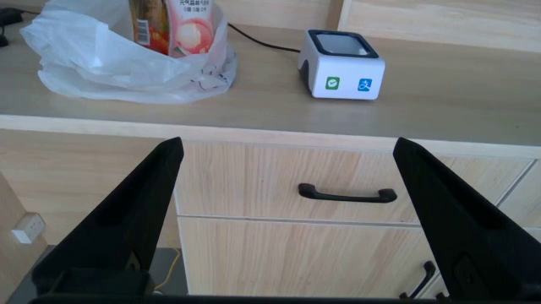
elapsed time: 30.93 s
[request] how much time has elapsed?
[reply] 30.93 s
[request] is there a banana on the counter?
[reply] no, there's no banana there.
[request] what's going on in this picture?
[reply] a gripper is facing a light wooden counter with drawers below, and a plastic bag of packaged items and a small white scanner-like device sit on top.
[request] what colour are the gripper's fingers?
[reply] they're black.
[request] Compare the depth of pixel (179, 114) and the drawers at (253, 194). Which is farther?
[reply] The drawers at (253, 194)
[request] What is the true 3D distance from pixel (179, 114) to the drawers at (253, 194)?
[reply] 0.141m
